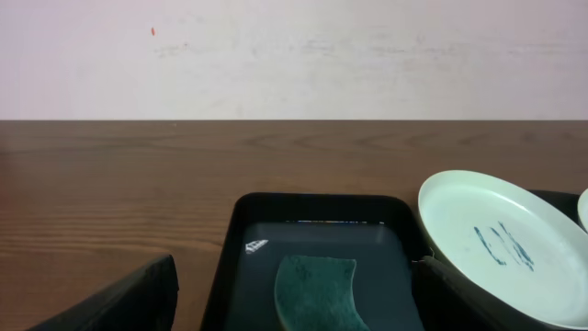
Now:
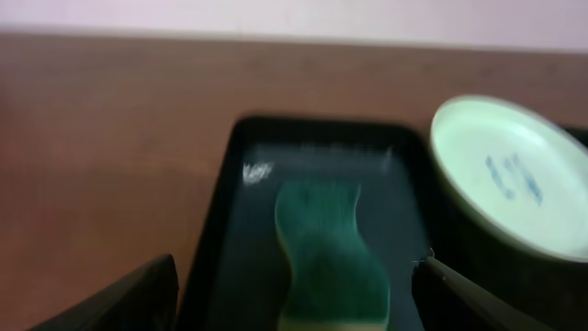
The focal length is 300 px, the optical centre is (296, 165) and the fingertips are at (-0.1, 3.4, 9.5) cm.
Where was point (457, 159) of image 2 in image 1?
[447, 227]
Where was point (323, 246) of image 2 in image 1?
[322, 323]
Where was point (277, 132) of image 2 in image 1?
[275, 209]
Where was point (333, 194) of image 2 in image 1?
[330, 268]
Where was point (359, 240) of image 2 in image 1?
[357, 316]
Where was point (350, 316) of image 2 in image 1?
out of view
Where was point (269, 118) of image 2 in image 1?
[268, 196]
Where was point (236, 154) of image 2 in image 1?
[238, 232]
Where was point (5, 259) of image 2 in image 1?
out of view
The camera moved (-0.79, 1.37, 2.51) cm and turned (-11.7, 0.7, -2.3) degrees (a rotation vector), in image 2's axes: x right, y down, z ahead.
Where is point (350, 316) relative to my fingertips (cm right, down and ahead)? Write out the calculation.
Match in image 1: out of view, so can't triangulate
Depth ≈ 18.6 cm
Right of the camera = (x - centre x) * depth / focal length = (350 - 296) * 18.6 / 300 = 3.3 cm
Down from the camera = (y - centre y) * depth / focal length = (316 - 165) * 18.6 / 300 = 9.4 cm
Offset = (right, down, depth) - fingertips = (3.3, 9.4, 18.6) - (-0.1, 3.4, 9.5) = (3.4, 6.0, 9.1) cm
Would the fingertips close on that exact spot? no
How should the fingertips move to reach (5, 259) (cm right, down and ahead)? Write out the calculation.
Match in image 1: out of view, so can't triangulate
Depth ≈ 22.2 cm
Right of the camera ≈ -21.8 cm
Down from the camera ≈ 7.0 cm
Offset = (right, down, depth) - fingertips = (-21.8, 7.0, 22.2) - (-0.1, 3.4, 9.5) = (-21.7, 3.6, 12.7) cm
Would the fingertips close on that exact spot? no
